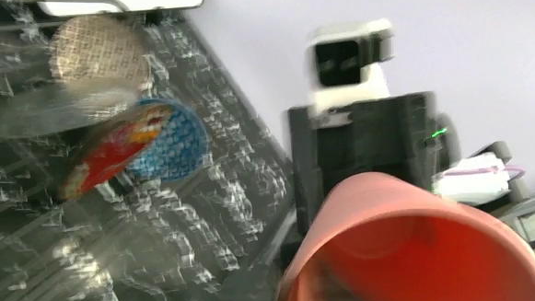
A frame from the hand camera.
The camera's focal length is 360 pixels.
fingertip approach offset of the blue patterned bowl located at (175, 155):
31.5 centimetres
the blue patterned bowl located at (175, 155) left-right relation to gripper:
Left
